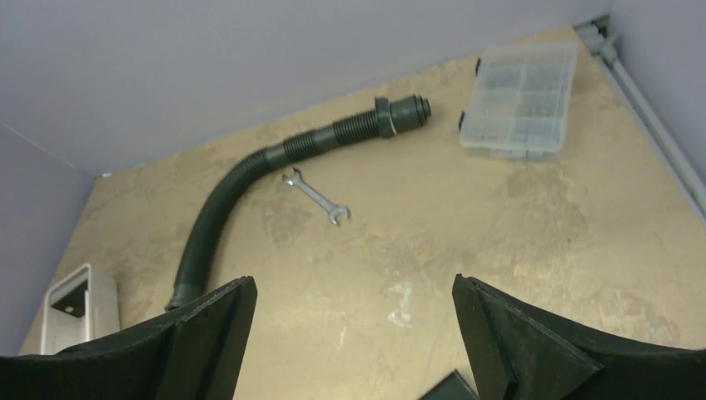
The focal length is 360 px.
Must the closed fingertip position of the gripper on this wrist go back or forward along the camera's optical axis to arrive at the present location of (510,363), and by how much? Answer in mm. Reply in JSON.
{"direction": "back", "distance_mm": 53}

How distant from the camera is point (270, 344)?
0.509 meters

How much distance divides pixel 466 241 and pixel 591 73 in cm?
33.6

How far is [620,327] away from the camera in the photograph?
1.240 ft

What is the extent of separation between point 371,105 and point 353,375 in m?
0.467

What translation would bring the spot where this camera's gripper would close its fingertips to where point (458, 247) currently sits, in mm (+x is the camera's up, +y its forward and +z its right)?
(-30, 337, 134)

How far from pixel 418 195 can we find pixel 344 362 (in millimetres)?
256

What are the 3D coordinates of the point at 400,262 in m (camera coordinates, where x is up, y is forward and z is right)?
(-0.079, 0.504, 0.056)

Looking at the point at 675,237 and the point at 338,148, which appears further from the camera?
the point at 338,148

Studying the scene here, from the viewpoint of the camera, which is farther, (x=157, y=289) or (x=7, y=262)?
(x=7, y=262)

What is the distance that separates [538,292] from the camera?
1.388 feet

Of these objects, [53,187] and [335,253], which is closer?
[335,253]

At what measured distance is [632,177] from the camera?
0.452 m

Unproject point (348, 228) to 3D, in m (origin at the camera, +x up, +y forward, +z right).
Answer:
(-0.036, 0.561, -0.017)

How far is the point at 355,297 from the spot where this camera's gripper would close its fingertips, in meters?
0.365

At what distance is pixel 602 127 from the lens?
1.643 ft

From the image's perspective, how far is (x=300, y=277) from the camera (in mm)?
547

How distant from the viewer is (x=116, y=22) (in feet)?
1.932

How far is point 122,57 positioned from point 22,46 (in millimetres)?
159

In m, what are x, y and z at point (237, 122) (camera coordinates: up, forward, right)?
(0.179, 0.778, -0.263)

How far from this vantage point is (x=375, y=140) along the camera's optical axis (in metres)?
0.636

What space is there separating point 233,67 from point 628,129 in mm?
646

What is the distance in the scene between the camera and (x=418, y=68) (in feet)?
2.246

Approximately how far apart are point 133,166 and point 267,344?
2.070 ft

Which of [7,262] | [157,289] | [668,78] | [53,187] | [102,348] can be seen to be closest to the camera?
[102,348]

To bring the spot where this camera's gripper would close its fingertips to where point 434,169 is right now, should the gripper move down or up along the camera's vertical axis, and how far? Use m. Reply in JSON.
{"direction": "up", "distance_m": 0.081}

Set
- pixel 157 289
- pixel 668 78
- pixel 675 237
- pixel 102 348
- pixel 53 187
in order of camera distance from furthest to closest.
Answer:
pixel 53 187 → pixel 157 289 → pixel 668 78 → pixel 675 237 → pixel 102 348
